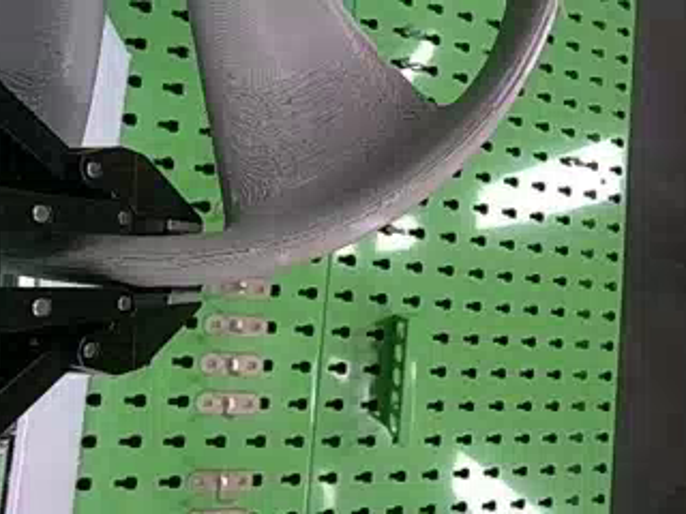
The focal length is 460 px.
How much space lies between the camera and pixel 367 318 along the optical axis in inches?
25.50

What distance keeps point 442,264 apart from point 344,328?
171mm

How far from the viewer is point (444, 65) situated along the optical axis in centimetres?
68.9

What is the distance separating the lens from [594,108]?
0.75 meters

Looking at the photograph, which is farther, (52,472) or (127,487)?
(127,487)

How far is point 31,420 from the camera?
1.441 ft

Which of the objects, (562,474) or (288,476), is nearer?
(288,476)

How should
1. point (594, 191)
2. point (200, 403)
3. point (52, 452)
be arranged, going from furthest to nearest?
point (594, 191), point (200, 403), point (52, 452)

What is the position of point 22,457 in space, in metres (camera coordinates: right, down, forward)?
(-0.280, 0.176, 0.430)

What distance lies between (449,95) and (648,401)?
67.0 centimetres

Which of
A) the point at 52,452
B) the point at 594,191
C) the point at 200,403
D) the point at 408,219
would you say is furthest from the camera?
the point at 594,191

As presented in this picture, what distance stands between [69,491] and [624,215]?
0.87 metres

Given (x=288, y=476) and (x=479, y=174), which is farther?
(x=479, y=174)

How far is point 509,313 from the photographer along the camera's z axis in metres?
0.69

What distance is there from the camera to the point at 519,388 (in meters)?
0.69

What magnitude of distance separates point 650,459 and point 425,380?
519 mm

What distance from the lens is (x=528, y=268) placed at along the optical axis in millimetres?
698

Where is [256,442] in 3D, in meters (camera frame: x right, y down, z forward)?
(-0.114, 0.246, 0.624)

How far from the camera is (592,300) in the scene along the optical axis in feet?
2.35

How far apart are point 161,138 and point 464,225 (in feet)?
1.41

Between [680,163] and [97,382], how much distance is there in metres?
1.04

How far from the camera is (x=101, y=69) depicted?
0.52m

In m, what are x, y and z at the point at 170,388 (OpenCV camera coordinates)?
(-0.213, 0.165, 0.598)
